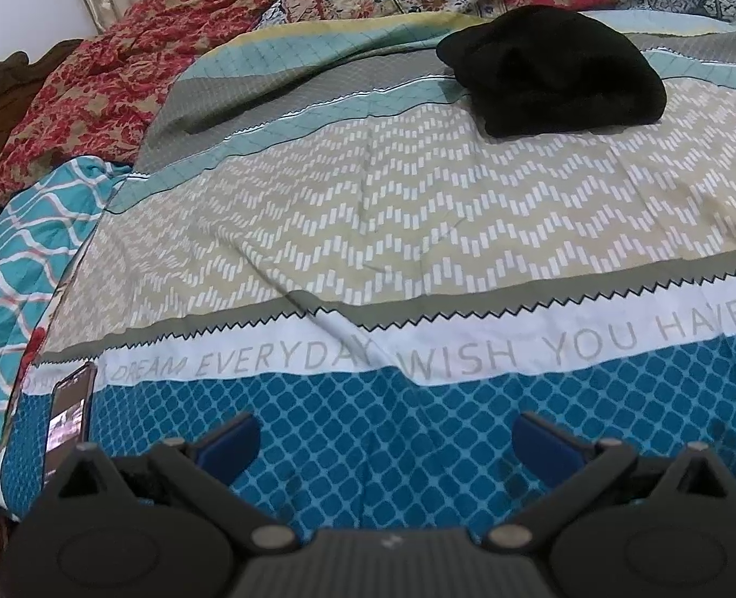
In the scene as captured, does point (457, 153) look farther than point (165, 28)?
No

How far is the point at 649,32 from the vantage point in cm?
37.7

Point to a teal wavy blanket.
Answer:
[5,287]

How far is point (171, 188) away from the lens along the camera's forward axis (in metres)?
0.492

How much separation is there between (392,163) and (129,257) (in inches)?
12.07

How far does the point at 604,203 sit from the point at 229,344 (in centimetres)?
27.2

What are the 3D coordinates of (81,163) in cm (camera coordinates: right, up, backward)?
(-52.9, 25.7, -57.5)

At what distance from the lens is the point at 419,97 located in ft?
1.340

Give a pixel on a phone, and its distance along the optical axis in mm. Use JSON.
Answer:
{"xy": [69, 419], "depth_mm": 284}

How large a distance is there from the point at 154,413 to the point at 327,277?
0.153 metres

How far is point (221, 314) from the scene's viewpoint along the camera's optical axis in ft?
0.910

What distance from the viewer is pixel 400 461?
17.5 cm

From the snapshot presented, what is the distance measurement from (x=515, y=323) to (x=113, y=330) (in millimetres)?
345

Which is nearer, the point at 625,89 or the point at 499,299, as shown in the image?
the point at 499,299

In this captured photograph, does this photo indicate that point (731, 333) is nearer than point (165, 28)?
Yes

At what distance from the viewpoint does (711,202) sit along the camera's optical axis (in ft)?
0.631

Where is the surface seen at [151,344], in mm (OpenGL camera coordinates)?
(-173, -34, -290)

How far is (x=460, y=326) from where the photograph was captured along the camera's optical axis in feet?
0.709

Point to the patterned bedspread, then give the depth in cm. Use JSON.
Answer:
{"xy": [382, 210], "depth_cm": 29.9}

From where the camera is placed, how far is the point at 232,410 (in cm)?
22.3
